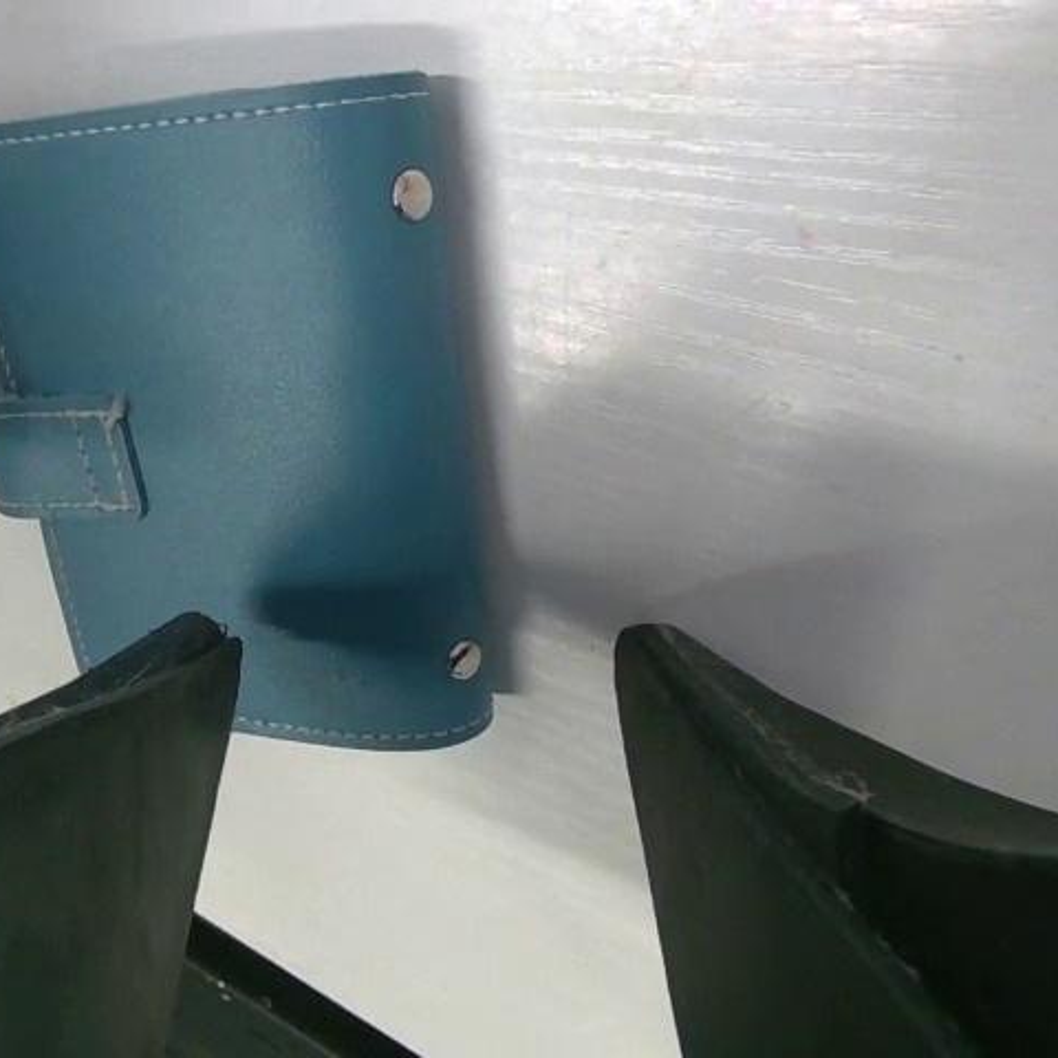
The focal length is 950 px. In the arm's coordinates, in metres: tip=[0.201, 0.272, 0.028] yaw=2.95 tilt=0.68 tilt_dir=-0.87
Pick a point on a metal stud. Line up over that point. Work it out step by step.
Metal stud: pixel (411, 197)
Where the gripper would land: (450, 618)
Gap right in the picture ≈ -0.007 m
Gap up in the picture ≈ 0.066 m
Picture right, in the arm's axes = (cos(yaw), sin(yaw)) = (cos(2.95), sin(2.95)) = (-0.982, 0.190)
Picture up, in the arm's axes = (-sin(yaw), cos(yaw)) = (-0.190, -0.982)
Move = gap right × picture right + gap up × picture up = -0.007 × (-0.982, 0.190) + 0.066 × (-0.190, -0.982) = (-0.006, -0.066) m
Target = tip + move = (0.201, 0.272) + (-0.006, -0.066) = (0.195, 0.206) m
Length of the move = √((-0.006)² + (-0.066)²) = 0.066 m
Lined up already (within 0.02 m)? 0.066 ≥ 0.02, so no
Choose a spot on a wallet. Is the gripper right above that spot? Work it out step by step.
Wallet: pixel (217, 397)
Where the gripper would land: (450, 618)
Gap right in the picture ≈ -0.036 m
Gap up in the picture ≈ 0.035 m
Picture right, in the arm's axes = (cos(yaw), sin(yaw)) = (cos(2.95), sin(2.95)) = (-0.982, 0.190)
Picture up, in the arm's axes = (-sin(yaw), cos(yaw)) = (-0.190, -0.982)
Move = gap right × picture right + gap up × picture up = -0.036 × (-0.982, 0.190) + 0.035 × (-0.190, -0.982) = (0.029, -0.041) m
Target = tip + move = (0.201, 0.272) + (0.029, -0.041) = (0.230, 0.231) m
Length of the move = √(0.029² + (-0.041)²) = 0.050 m
Lined up (within 0.02 m)? 0.050 ≥ 0.02, so no
